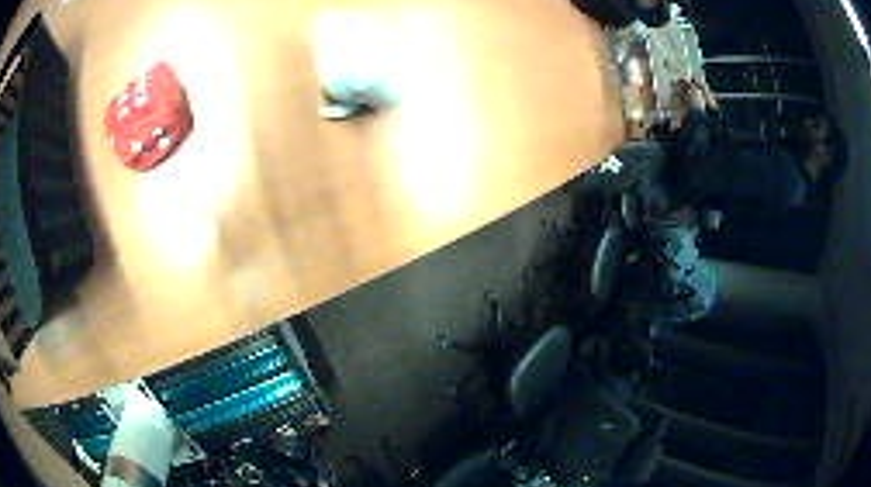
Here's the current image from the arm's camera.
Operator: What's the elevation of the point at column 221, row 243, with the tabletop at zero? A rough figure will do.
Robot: It's 0 millimeters up.
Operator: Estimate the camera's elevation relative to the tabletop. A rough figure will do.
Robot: The camera is at 345 millimeters.
